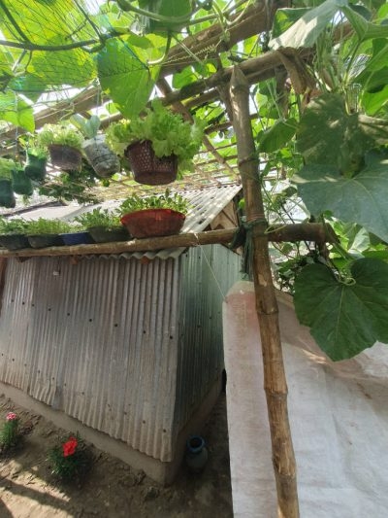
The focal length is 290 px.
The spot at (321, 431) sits 42 inches from the camera.
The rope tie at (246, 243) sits 44 inches from the camera.
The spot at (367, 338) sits 37 inches from the camera.
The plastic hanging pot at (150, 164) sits 51 inches from the camera.
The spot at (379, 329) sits 37 inches from the camera.
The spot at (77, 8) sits 38 inches from the camera.
